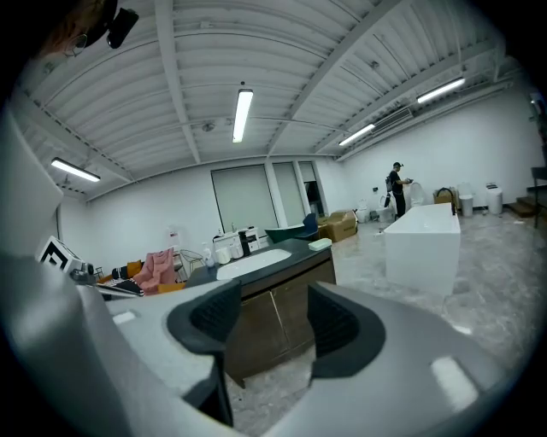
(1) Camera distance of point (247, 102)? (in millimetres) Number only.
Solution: 1361
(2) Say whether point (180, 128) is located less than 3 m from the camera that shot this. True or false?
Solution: True
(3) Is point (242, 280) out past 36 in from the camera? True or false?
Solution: False
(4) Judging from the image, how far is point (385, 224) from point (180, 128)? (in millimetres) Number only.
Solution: 5178
